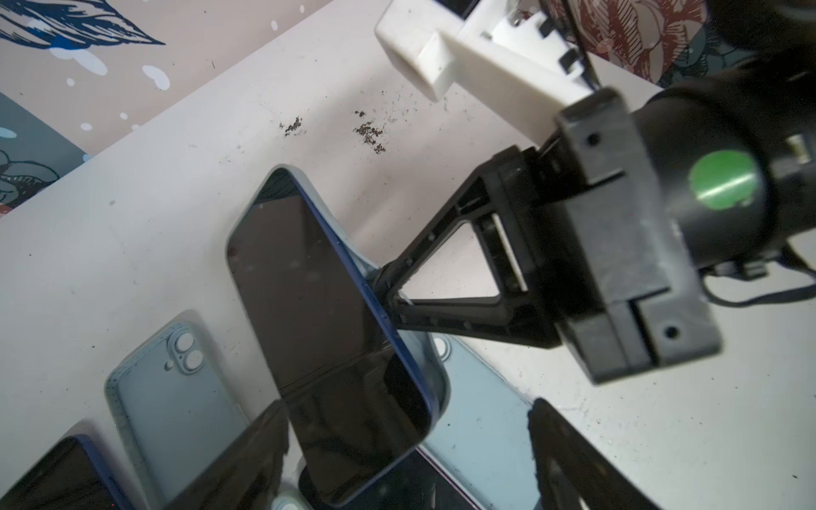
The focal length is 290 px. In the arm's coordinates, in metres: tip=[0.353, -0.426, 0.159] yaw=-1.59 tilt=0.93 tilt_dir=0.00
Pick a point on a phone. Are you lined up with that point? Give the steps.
Phone: pixel (364, 394)
Where the gripper would land, going straight down: (408, 407)
Offset right in the picture ≈ -0.019 m
Offset up in the picture ≈ 0.007 m
Picture right, in the arm's axes = (cos(yaw), sin(yaw)) = (cos(-1.59), sin(-1.59)) = (-0.019, -1.000)
Picture up, in the arm's axes = (-sin(yaw), cos(yaw)) = (1.000, -0.019)
Move = offset right × picture right + offset up × picture up = -0.019 × (-0.019, -1.000) + 0.007 × (1.000, -0.019) = (0.007, 0.019) m
Target = tip + move = (0.353, -0.426) + (0.007, 0.019) = (0.360, -0.407) m
Distance to move = √(0.007² + 0.019²) = 0.02025 m
Lined up (within 0.02 m)? 0.02025 ≥ 0.02, so no
